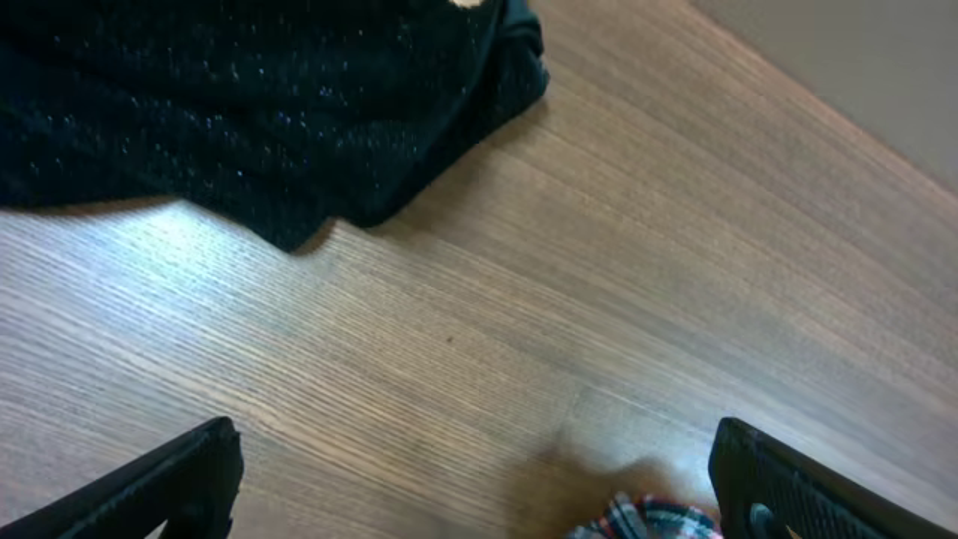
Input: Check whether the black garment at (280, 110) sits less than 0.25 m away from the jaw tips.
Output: Yep.
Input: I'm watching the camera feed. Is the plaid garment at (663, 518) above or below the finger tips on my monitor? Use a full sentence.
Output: In the shot, the plaid garment at (663, 518) is below the finger tips.
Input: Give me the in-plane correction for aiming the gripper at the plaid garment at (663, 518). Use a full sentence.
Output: Getting the TCP in line with the plaid garment at (663, 518) takes 0.111 m right and 0.188 m down.
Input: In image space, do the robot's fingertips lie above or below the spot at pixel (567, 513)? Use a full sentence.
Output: In the photo, the robot's fingertips are above the spot at pixel (567, 513).
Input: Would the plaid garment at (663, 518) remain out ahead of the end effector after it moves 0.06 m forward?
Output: Yep.
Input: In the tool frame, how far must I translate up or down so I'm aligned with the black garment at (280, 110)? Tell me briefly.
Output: Shift 0.042 m up.
